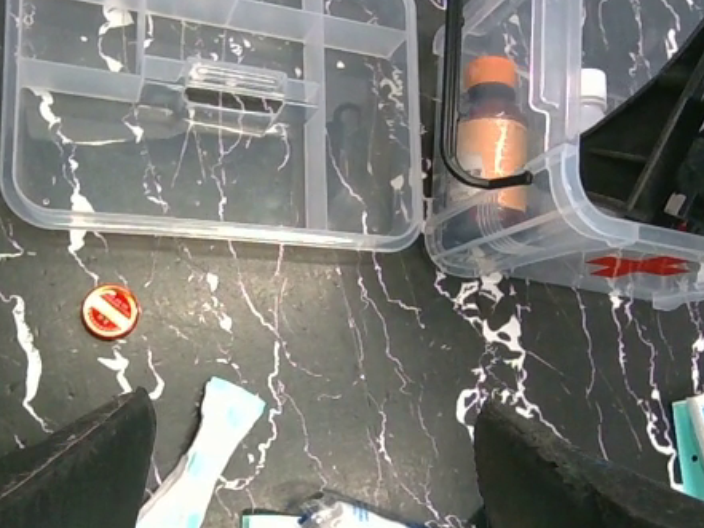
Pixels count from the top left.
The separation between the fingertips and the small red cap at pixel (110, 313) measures 17.3 centimeters.
